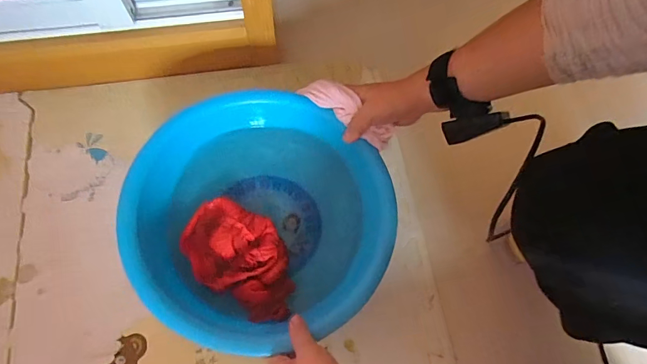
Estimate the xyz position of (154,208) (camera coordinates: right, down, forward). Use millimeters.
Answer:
(-215, 34, 511)

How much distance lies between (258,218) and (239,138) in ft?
0.40

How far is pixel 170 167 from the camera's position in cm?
52.7

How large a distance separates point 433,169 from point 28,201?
2.122 ft

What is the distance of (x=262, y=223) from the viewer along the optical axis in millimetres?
539

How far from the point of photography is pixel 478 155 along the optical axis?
0.66 metres

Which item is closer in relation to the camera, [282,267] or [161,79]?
[282,267]

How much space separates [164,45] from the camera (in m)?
0.63

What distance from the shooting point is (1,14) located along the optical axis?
55.6 cm

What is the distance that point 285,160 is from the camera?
59.5 centimetres

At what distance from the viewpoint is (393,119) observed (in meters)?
0.51

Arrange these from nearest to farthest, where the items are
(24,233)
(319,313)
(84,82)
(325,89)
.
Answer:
(319,313) < (325,89) < (24,233) < (84,82)

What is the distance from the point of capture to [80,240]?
1.983ft

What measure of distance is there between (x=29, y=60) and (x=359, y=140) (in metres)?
0.53

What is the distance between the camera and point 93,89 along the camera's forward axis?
67.3 cm

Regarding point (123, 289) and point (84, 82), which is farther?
point (84, 82)

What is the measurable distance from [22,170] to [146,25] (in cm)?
30.5

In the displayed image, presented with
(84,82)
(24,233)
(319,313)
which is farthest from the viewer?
(84,82)

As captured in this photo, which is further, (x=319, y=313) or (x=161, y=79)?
(x=161, y=79)

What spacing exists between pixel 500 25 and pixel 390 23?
2.646 feet

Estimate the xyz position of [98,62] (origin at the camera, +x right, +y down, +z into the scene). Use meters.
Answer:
(-0.361, -0.192, 0.639)

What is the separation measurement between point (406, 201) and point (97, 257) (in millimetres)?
486

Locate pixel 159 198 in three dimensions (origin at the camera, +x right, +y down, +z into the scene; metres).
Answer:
(-0.211, 0.021, 0.518)
